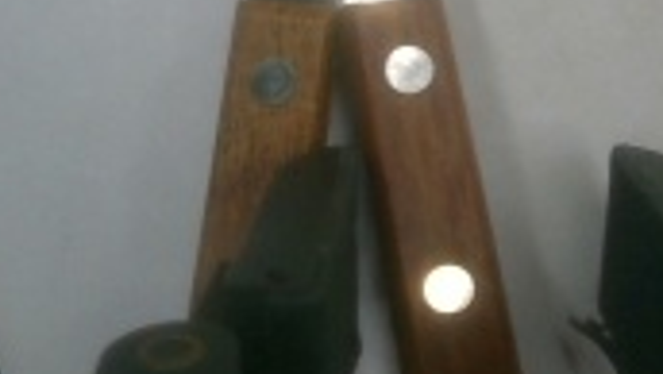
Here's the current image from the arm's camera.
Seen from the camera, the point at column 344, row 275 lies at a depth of 82 millimetres.
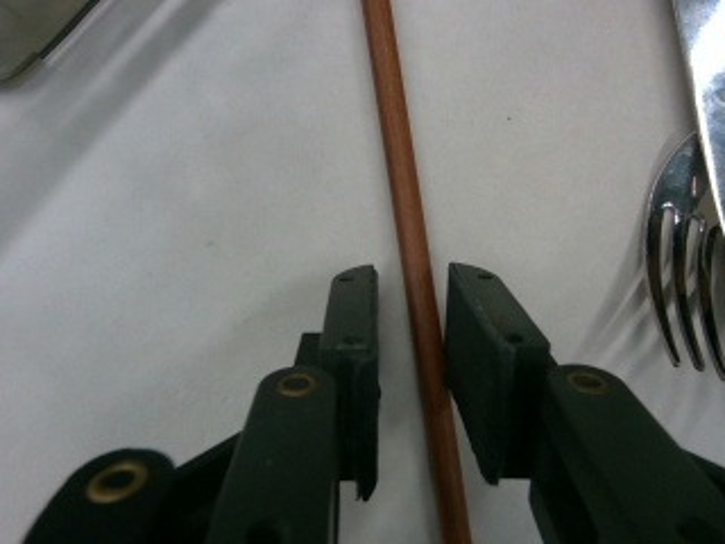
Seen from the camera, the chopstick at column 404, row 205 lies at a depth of 114 millimetres.
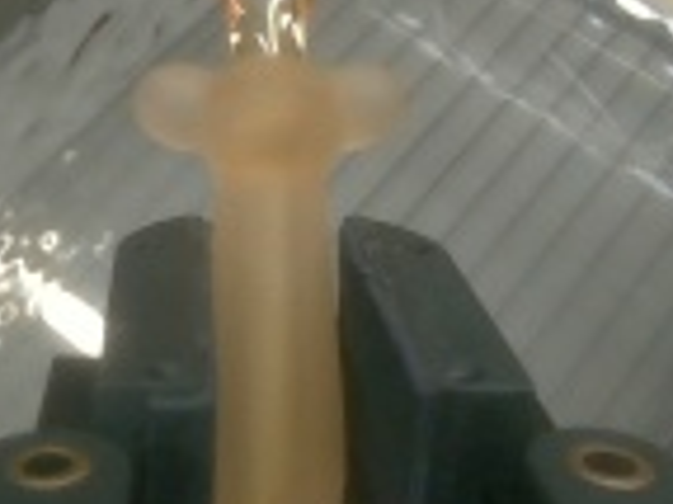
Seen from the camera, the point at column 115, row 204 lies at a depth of 244 millimetres.
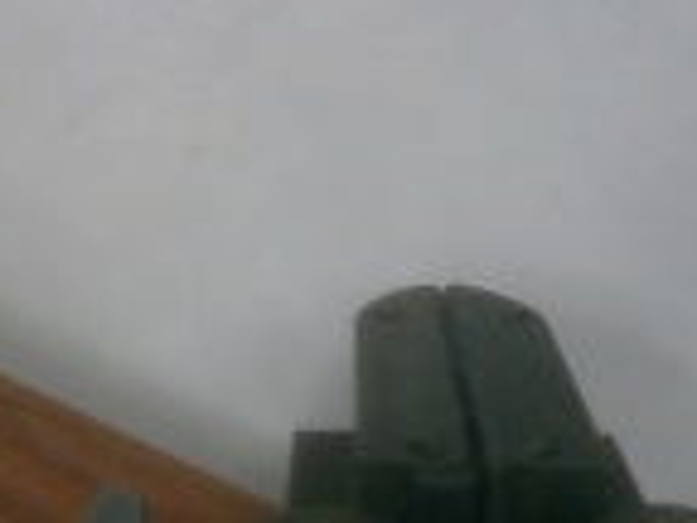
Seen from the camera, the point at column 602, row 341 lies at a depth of 113 millimetres.
